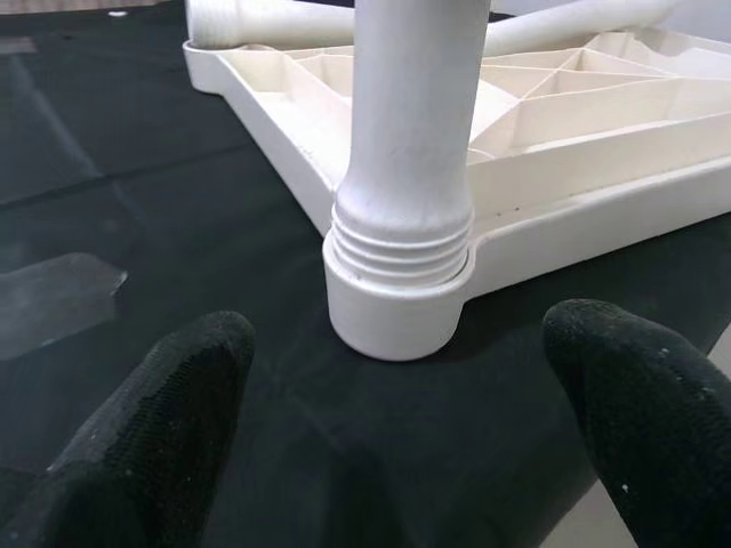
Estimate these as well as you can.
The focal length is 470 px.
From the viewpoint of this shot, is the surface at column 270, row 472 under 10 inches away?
Yes.
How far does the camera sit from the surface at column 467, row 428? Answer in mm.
163 millimetres.
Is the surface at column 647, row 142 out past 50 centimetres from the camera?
No.
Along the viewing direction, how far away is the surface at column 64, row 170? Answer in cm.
29.1 centimetres.
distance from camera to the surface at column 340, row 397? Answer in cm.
17.0 centimetres.
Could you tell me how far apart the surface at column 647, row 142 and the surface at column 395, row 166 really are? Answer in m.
0.159 metres.
